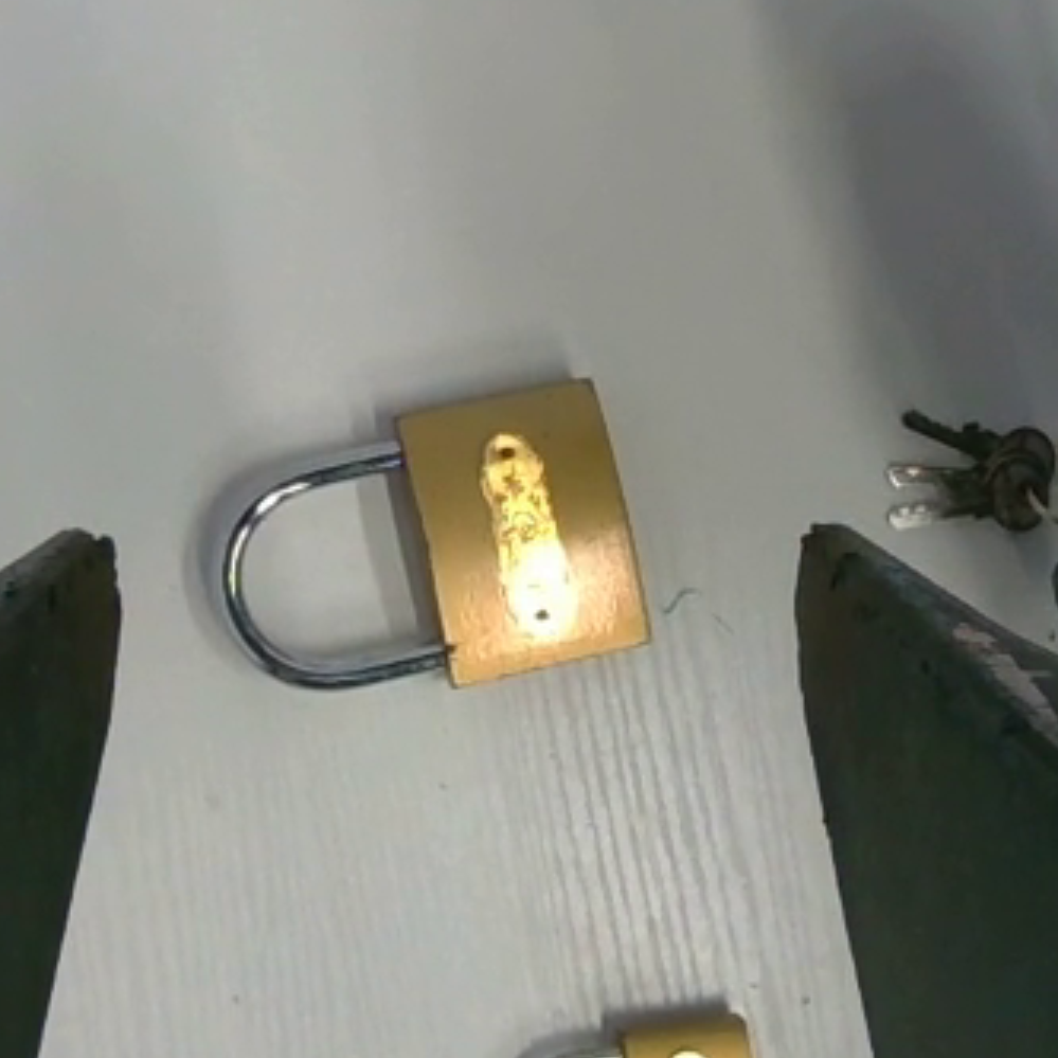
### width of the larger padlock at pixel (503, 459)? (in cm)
5.9 cm

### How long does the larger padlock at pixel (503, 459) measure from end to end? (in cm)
9.8 cm

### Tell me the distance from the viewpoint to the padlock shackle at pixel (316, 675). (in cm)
33.0 cm

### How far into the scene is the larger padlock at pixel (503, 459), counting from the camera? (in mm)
331 mm

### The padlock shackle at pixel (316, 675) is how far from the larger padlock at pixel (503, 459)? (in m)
0.069 m

